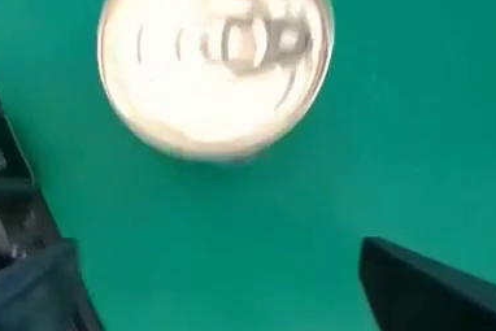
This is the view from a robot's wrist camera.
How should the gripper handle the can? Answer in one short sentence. Grip it around its sides with gentle, even pressure so it doesn't dent or tip.
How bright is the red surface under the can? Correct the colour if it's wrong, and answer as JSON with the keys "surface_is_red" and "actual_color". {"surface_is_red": false, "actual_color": "green"}
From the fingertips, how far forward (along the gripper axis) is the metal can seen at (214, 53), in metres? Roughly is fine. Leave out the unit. 0.07
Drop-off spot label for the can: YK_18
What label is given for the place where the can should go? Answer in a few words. YK_18
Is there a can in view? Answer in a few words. Yes, there is a can.
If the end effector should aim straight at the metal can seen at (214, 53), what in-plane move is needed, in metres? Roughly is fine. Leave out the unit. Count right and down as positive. [+0.00, -0.05]
